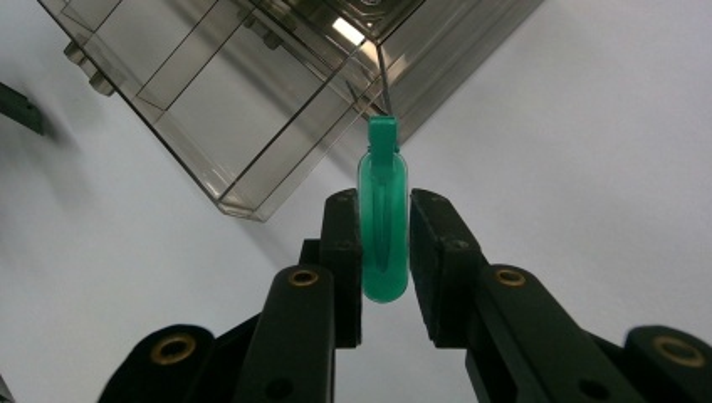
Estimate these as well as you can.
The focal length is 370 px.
the green clip at [383, 227] camera distance ... 9.4cm
pixel [214, 126] camera distance ... 24.7cm
pixel [78, 340] camera distance ... 23.6cm
